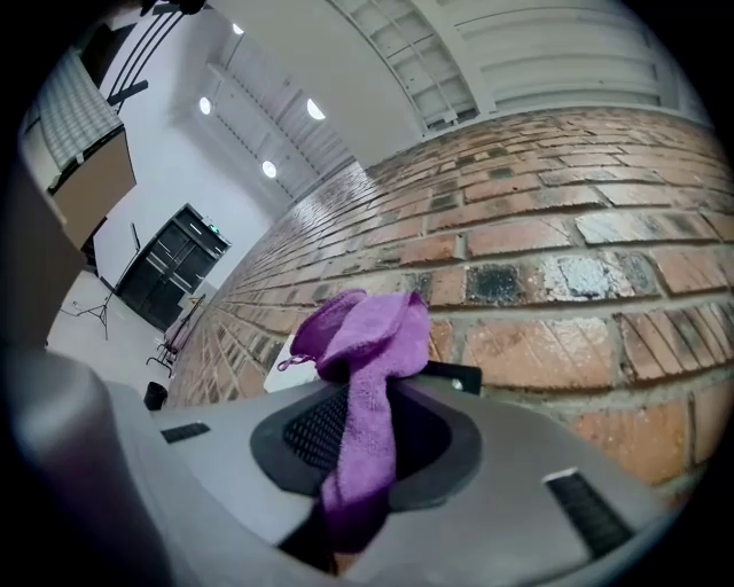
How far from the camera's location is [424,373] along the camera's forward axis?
122mm

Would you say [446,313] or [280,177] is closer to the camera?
[446,313]

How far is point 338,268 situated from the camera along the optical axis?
0.312 meters

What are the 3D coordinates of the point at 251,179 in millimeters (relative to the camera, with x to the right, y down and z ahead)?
(-3807, -3639, 4508)

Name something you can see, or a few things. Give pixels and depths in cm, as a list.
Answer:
- control panel [453, 375]: 10.0 cm

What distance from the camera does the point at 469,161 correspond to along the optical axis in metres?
0.302

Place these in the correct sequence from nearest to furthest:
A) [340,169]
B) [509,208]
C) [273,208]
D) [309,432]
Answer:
[309,432] → [509,208] → [340,169] → [273,208]

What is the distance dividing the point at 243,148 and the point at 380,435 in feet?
24.436

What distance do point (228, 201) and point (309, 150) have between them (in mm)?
2897

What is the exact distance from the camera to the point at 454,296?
0.486ft

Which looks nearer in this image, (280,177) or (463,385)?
(463,385)

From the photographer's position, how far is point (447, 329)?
5.27 inches

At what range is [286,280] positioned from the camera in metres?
0.459

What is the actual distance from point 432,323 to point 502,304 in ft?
0.198

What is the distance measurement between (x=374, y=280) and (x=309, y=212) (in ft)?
3.688

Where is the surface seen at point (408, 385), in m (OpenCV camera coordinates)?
(0.022, 0.052, 0.086)

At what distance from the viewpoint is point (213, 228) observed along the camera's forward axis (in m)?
3.865

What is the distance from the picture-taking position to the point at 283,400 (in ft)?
0.205
